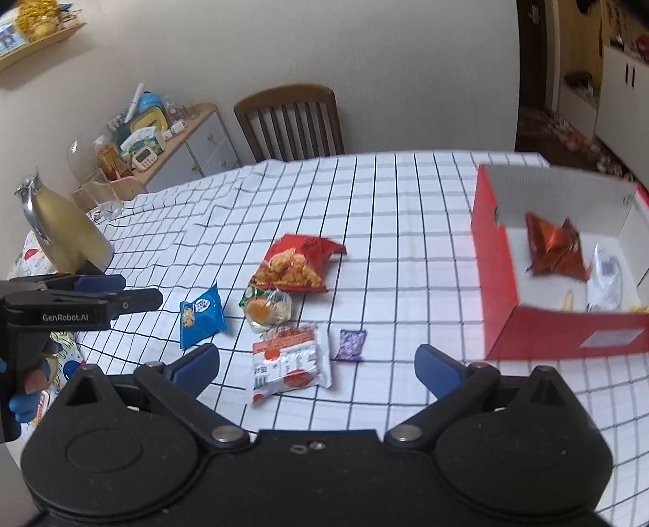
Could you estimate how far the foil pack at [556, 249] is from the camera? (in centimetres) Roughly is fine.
It's about 28 cm away.
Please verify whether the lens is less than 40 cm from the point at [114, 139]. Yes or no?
No.
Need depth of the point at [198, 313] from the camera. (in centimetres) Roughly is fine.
The depth is 36 cm.
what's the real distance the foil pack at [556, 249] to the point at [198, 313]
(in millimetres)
About 450 mm, straight-line.
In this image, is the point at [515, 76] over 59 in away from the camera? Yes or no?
No.
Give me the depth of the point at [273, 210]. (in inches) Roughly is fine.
The camera is 20 in from the point at [273, 210].
